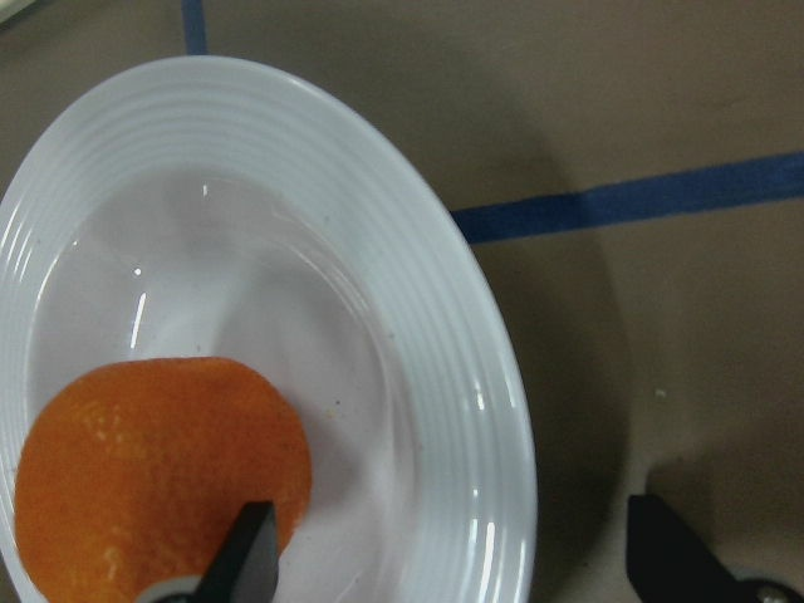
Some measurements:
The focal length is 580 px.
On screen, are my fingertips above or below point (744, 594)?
Above
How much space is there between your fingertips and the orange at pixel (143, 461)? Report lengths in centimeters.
About 7.9 cm
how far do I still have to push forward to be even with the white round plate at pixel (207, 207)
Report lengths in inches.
About 1.1 in
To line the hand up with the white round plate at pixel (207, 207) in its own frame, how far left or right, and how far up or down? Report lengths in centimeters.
7.2 cm to the left / 8.4 cm up
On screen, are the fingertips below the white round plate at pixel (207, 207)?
Yes
